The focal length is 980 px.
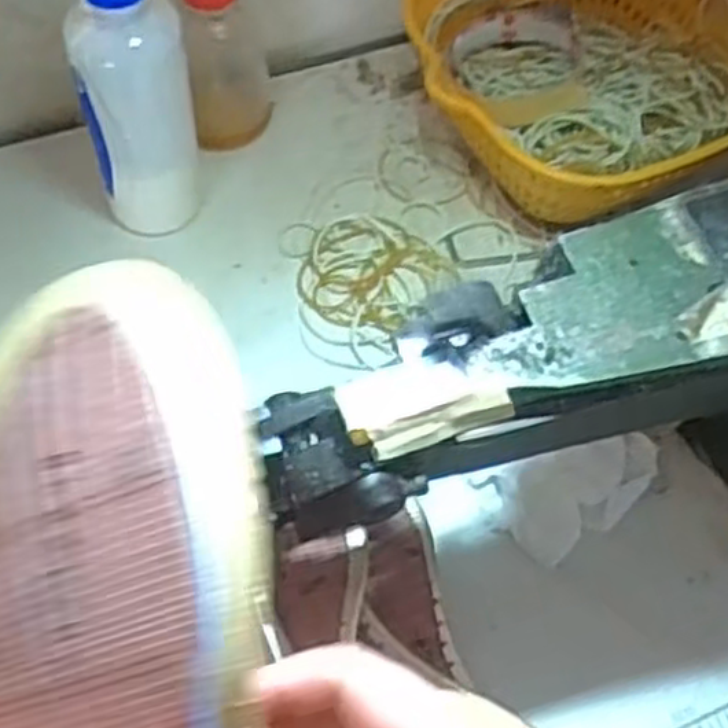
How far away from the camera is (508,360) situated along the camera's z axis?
348mm

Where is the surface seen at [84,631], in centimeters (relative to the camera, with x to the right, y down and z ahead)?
(-6.8, 6.5, 24.2)

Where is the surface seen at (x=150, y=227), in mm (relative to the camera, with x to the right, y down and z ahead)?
(-123, -79, 565)

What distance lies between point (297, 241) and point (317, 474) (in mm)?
268

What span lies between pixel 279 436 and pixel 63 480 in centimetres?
11.8

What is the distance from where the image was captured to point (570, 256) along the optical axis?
0.369 metres

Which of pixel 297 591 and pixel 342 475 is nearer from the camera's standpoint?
pixel 342 475

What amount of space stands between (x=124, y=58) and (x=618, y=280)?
0.880ft

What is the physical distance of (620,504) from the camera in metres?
0.512

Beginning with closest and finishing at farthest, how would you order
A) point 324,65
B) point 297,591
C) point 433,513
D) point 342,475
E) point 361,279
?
point 342,475
point 297,591
point 433,513
point 361,279
point 324,65

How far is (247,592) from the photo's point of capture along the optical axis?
23.5 cm

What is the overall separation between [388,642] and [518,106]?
0.991 ft

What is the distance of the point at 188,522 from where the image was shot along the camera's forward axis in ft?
0.770

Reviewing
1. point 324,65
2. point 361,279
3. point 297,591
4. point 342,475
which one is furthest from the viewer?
point 324,65

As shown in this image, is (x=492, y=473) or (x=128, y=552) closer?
(x=128, y=552)

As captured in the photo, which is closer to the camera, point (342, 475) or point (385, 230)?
point (342, 475)

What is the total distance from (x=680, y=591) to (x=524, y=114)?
27.3 cm

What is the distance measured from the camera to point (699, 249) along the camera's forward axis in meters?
0.371

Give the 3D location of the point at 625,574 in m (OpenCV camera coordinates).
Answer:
(0.134, 0.108, 0.497)

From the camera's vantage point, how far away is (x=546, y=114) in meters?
0.547

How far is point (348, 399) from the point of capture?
0.339m

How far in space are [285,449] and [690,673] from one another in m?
0.256

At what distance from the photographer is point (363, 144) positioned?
618 mm
